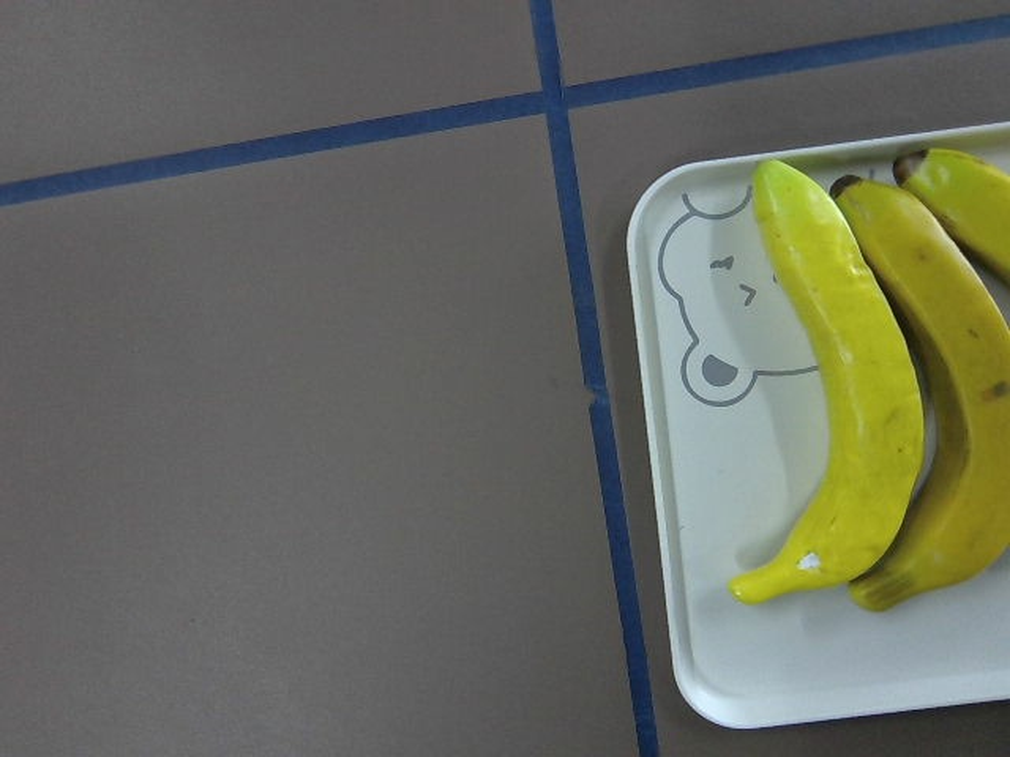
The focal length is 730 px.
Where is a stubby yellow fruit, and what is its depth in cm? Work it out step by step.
Pixel: (846, 527)
Edges: (822, 587), (844, 222)
Size in pixels = √((844 − 822)² + (587 − 222)²) = 366 px
Actual size ≈ 16.1 cm
Depth = focal length × actual size / size in pixels = 730 × 16.1 / 366 = 32.1 cm
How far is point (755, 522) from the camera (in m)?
0.352
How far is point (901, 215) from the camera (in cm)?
30.1
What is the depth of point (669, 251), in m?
0.337
